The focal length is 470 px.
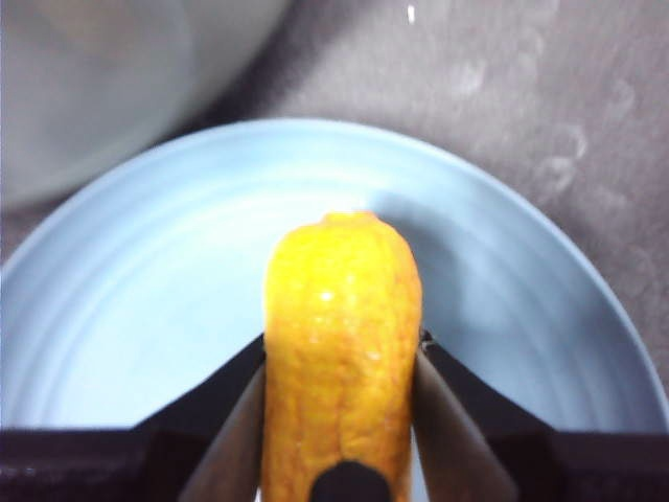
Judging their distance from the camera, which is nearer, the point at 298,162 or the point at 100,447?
the point at 100,447

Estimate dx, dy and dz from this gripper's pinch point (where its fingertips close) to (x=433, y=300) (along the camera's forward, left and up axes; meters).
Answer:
(0.008, -0.027, 0.010)

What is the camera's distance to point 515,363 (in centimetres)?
13.4

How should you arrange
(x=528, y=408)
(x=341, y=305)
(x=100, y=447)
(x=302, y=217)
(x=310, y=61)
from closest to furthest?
1. (x=100, y=447)
2. (x=341, y=305)
3. (x=528, y=408)
4. (x=302, y=217)
5. (x=310, y=61)

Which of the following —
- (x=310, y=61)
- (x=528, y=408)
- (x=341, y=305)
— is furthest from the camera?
(x=310, y=61)

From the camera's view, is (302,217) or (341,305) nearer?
(341,305)

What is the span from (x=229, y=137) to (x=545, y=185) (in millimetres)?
101

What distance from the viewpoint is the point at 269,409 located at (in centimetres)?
10.5

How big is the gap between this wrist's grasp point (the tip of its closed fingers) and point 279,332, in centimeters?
3.4

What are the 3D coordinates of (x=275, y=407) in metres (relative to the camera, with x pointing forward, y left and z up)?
(0.103, 0.015, -0.034)

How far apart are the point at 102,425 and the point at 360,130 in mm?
120

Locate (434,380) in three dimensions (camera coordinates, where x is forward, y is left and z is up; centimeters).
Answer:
(10.0, -1.9, -2.8)

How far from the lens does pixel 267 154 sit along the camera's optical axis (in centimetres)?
14.7

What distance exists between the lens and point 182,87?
13.6 cm

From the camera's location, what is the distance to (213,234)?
155mm

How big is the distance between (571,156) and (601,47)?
0.138 feet

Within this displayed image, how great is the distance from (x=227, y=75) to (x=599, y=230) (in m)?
0.125

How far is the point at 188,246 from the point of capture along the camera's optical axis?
0.508 ft

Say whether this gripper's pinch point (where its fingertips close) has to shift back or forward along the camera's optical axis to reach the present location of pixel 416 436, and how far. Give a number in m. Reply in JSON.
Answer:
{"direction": "back", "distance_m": 0.023}

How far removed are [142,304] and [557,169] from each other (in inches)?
5.55

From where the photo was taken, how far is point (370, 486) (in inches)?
3.14

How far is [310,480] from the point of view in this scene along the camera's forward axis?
94 millimetres

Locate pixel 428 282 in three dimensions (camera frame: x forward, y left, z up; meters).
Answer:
(0.143, -0.026, -0.010)

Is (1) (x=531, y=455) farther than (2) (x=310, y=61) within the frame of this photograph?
No

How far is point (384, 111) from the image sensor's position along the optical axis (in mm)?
166

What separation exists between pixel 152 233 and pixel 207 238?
0.018 metres

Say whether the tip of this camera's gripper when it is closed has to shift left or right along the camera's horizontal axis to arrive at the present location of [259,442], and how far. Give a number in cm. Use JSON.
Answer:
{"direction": "left", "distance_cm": 1.9}
